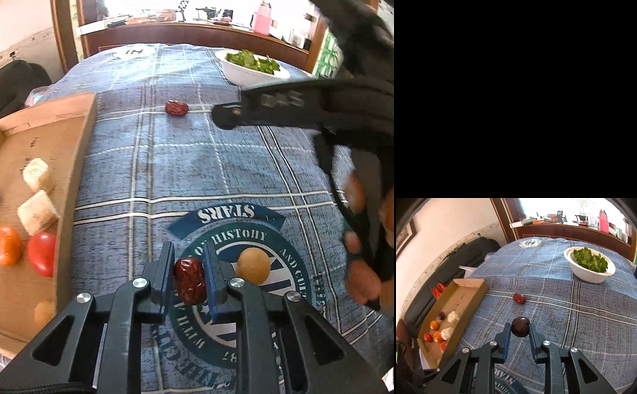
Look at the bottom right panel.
Query: In the actual world, the surface at column 505, row 285 is how far from the dark plum at column 520, row 326, in centimetres? Leave out the unit.
Result: 16.4
Query: In the actual world, the table at column 584, row 327 is how far from the surface at column 547, row 325, in centimetres? Leave out the unit.
Result: 7.0
Query: In the actual world, the surface at column 524, row 368 is how far from the surface at column 474, row 311, in centimetres? Leave out the unit.
Result: 18.2
Query: In the actual world, the surface at column 523, row 324 is how far from the surface at column 542, row 310, in centimetres? Leave out the unit.
Result: 7.4
Query: How far off is the table at column 584, row 327 from whoever took this picture, in centimetres? Leave out the unit.
Result: 12.9
Query: which one is more distant the surface at column 547, row 325 or the dark plum at column 520, row 326
Result: surface at column 547, row 325
Query: Please report the distance between the lens and the surface at column 588, row 252. I need it in centimetres. Leave out the unit.
Result: 15.9
